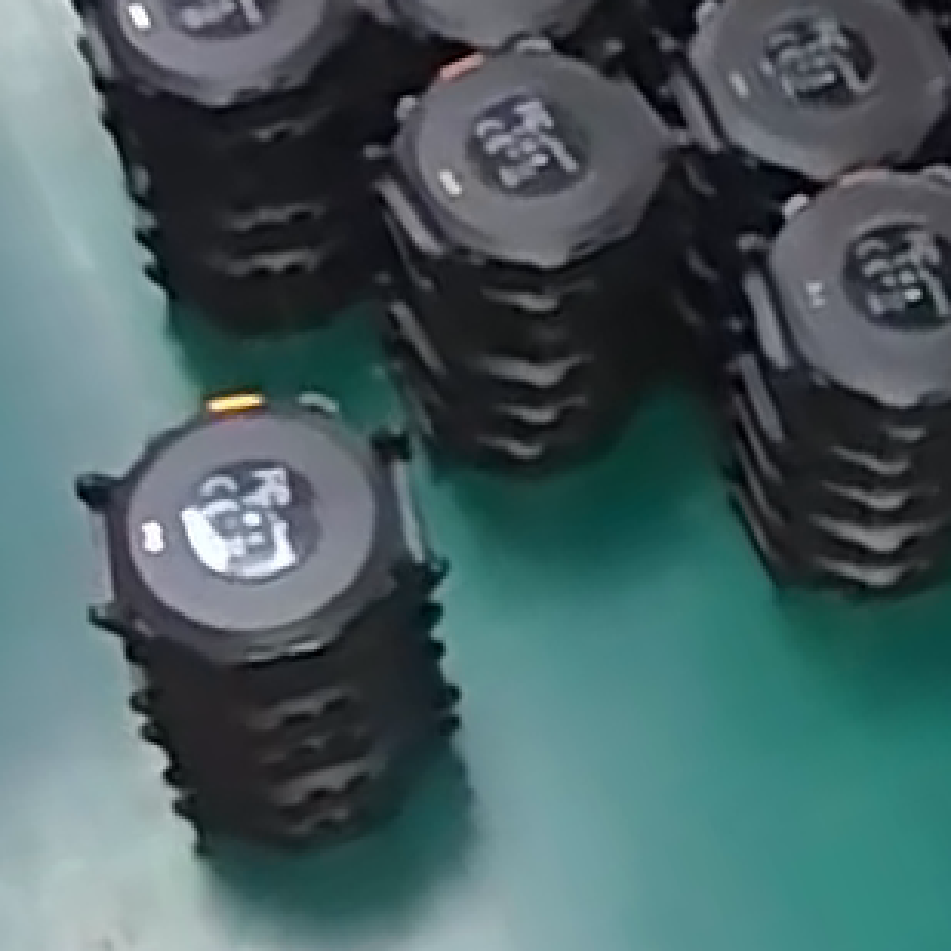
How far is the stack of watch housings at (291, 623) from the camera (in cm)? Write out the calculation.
Endpoints: (264, 395), (264, 850)
Real size ≈ 8.2 cm
Size in pixels = 850 − 395 = 455 px
Focal length ≈ 2060 px
Depth = focal length × real size ÷ size in pixels = 2060 × 8.2 ÷ 455 = 37.1 cm
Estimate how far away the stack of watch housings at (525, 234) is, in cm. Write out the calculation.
Endpoints: (525, 48), (525, 472)
Real size ≈ 8.5 cm
Size in pixels = 472 − 48 = 424 px
Depth = focal length × real size ÷ size in pixels = 2060 × 8.5 ÷ 424 = 41.3 cm
